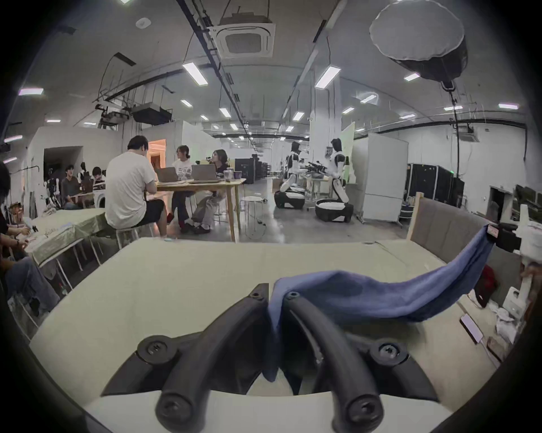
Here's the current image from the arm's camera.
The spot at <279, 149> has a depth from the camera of 24.7 feet.
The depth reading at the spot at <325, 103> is 15.5 feet.
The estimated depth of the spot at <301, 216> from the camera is 10.3 feet.
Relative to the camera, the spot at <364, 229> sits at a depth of 8.1 feet.
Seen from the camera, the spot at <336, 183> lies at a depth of 9.0 feet.
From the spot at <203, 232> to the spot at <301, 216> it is 6.2 feet.
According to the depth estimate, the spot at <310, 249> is 2.8 feet from the camera.
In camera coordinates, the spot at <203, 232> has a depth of 7.0 feet.
